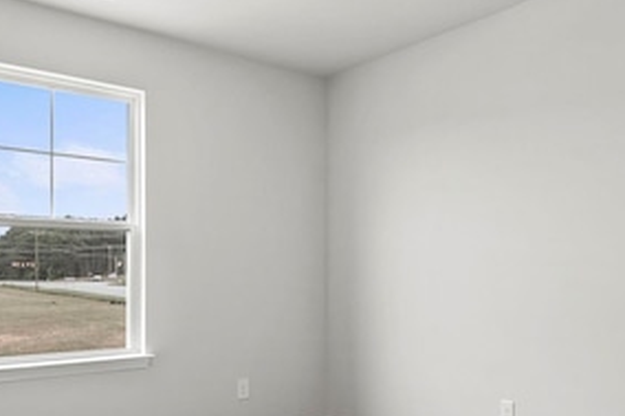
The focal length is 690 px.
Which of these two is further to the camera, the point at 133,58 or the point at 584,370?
the point at 133,58

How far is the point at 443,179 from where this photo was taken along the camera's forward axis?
392 centimetres

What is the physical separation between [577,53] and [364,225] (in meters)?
1.75

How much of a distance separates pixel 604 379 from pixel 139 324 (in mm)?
2511

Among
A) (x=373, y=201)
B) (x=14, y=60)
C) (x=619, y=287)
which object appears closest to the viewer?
(x=619, y=287)

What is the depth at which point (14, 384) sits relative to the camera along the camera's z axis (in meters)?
3.49

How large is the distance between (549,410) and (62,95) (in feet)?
9.86

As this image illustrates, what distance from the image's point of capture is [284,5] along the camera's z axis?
3683mm

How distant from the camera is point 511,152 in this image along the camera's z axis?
139 inches

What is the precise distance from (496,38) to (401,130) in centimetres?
83

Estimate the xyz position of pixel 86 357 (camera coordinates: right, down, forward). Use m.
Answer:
(-1.20, 0.82, 3.78)

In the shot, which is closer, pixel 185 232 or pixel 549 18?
pixel 549 18

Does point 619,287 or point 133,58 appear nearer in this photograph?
point 619,287

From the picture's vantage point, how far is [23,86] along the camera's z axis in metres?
3.78

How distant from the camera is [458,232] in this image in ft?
12.4

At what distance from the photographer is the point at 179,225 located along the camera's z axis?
4152mm

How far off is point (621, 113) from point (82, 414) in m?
3.07

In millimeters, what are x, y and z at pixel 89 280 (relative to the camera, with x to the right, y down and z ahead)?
(-1211, 411, 3894)

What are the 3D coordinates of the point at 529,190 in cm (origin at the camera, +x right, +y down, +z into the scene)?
(109, -8, 341)

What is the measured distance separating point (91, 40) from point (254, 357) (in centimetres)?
205

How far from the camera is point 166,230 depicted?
4096 mm

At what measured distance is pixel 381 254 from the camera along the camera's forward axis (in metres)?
4.33

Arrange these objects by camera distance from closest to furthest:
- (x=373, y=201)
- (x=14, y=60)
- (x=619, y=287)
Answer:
(x=619, y=287) → (x=14, y=60) → (x=373, y=201)
